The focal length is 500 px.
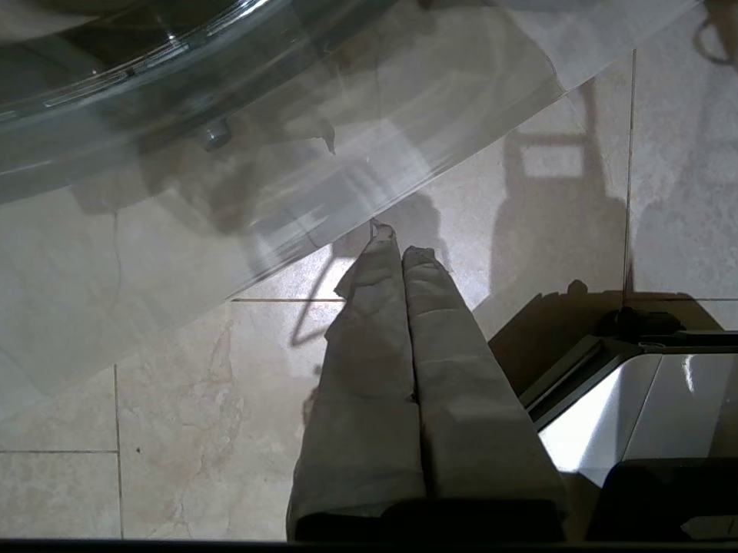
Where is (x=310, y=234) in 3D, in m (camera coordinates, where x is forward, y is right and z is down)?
(0.645, -0.076, -0.054)

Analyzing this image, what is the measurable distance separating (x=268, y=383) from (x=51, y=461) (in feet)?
1.028

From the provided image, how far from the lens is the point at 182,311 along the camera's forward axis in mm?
645

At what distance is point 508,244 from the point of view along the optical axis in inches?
25.83

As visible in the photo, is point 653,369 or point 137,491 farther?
point 137,491

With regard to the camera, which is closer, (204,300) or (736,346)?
(736,346)

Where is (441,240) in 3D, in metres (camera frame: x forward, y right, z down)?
(0.655, 0.094, -0.046)

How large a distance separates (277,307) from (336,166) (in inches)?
7.82

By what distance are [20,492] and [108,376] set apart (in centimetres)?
20.2

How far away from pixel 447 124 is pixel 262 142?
0.237 metres

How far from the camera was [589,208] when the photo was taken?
2.157 feet

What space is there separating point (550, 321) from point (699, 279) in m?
0.206

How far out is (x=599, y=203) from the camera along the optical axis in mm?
658

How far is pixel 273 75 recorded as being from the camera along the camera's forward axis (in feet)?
2.062

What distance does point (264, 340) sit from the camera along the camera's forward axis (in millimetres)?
652

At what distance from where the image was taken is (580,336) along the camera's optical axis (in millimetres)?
667

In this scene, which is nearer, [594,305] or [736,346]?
[736,346]

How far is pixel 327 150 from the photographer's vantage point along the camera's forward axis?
639mm

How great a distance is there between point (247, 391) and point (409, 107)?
425 millimetres

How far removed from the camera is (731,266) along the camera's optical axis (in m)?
0.669

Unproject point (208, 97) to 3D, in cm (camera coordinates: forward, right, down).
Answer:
(62.1, -20.2, -22.5)
